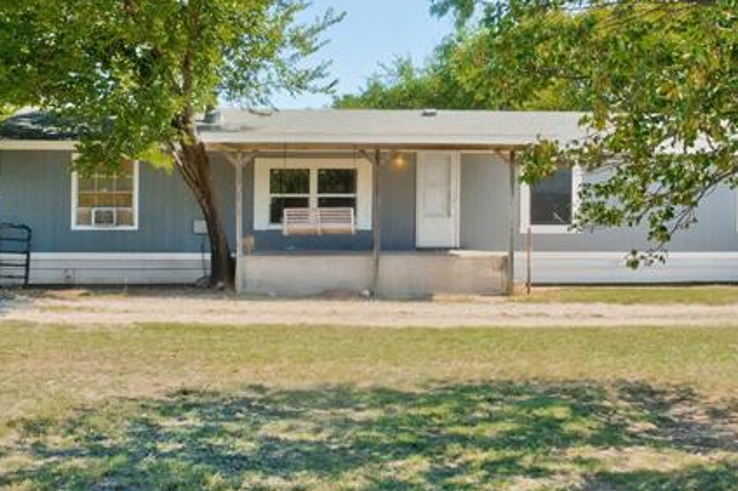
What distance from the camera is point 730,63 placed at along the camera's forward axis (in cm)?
514

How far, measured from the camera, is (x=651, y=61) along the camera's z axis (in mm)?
5932

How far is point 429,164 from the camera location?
733 inches

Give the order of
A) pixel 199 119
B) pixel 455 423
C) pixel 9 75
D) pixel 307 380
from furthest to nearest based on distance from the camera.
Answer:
1. pixel 199 119
2. pixel 9 75
3. pixel 307 380
4. pixel 455 423

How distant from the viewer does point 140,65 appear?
16.7 m

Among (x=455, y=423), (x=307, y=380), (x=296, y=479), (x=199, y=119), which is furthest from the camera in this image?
(x=199, y=119)

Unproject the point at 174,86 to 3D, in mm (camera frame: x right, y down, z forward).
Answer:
(-3103, -2583, 15959)

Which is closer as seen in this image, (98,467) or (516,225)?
(98,467)

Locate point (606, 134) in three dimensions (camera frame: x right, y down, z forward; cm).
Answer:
(172, -80, 693)

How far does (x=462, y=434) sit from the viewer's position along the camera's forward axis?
6649 mm

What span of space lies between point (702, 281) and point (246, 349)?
37.5ft

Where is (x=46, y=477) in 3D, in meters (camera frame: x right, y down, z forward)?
(-1.75, 1.27, 5.52)

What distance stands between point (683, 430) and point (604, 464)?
1.25 metres

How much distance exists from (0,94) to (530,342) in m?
9.87

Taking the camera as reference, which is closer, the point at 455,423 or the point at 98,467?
the point at 98,467

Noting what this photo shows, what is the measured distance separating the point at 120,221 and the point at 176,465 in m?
13.6

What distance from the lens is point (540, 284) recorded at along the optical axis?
18661mm

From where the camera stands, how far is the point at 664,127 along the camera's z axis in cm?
624

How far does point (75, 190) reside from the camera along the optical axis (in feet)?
61.5

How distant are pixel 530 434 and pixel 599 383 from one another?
2228mm

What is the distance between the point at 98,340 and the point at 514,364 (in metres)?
4.73

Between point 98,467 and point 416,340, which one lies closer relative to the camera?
point 98,467

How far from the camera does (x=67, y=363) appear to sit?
9639mm
